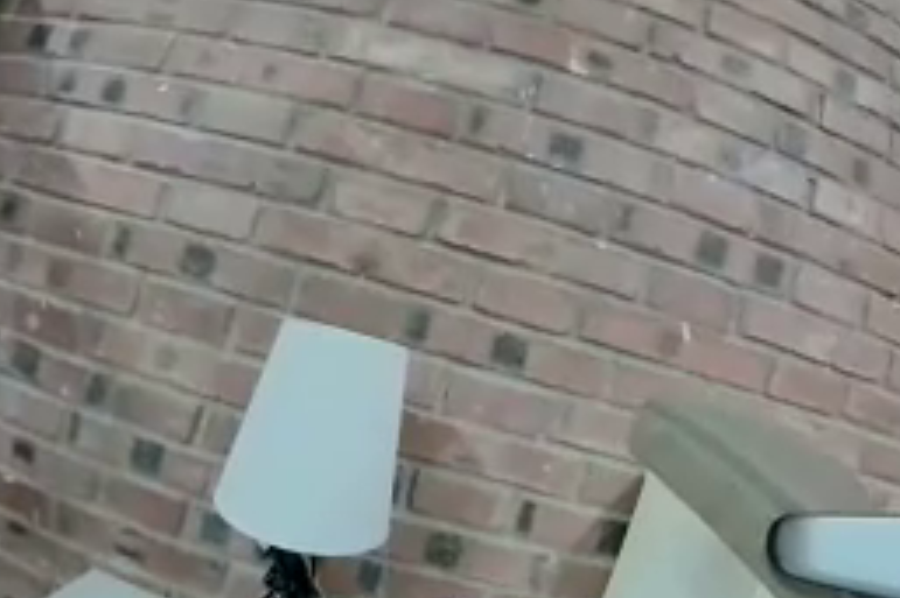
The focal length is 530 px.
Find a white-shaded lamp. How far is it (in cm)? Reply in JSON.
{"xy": [309, 477], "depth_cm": 40.6}
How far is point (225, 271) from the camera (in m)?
0.571
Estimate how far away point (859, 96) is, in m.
0.601
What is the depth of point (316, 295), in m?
0.575
